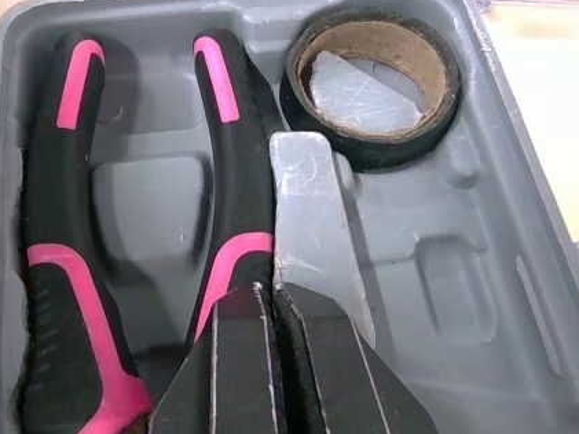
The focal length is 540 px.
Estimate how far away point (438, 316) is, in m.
0.11
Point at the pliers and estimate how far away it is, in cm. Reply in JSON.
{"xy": [85, 404], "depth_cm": 9.0}
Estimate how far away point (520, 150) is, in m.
0.11
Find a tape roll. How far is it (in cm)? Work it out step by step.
Position in the image: (400, 43)
Edge pixels: (300, 36), (445, 134)
Span in pixels = √((445 − 300)² + (134 − 36)²) = 175 px
True span ≈ 4.0 cm
Distance from the camera = focal length × true span ÷ span in pixels = 540 × 4.0 ÷ 175 = 12.3 cm
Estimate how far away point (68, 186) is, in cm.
10.8
